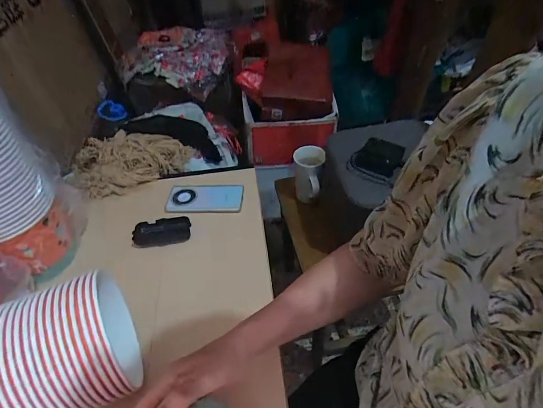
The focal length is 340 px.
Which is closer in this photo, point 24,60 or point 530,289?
point 530,289

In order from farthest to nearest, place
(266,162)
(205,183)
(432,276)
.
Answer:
(266,162), (205,183), (432,276)

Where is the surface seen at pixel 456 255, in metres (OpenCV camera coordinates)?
(0.149, 0.042, 0.281)

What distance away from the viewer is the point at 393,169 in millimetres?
708

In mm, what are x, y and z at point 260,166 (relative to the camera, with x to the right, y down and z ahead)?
(-48, -151, 1380)

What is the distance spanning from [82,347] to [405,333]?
1.301 ft

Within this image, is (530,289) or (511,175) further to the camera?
(511,175)

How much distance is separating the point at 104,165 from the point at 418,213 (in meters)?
0.658

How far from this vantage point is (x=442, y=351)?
0.273 meters

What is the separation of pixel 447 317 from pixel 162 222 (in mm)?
515

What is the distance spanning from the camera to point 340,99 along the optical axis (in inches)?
55.97

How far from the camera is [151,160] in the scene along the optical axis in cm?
77.9

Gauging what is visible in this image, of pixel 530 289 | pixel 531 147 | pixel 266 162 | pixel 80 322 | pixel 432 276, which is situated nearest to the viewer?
pixel 530 289

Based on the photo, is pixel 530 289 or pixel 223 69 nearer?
pixel 530 289

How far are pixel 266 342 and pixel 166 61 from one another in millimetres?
1151

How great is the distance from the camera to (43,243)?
1.807 ft

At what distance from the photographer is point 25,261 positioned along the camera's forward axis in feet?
1.757

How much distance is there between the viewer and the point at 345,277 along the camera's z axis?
16.88 inches

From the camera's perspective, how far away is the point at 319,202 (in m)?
0.894

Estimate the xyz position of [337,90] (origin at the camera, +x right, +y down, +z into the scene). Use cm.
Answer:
(26.2, -45.9, 137.9)

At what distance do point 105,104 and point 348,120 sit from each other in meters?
1.006

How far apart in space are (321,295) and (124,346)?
29.9cm

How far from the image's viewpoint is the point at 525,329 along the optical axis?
0.740 feet
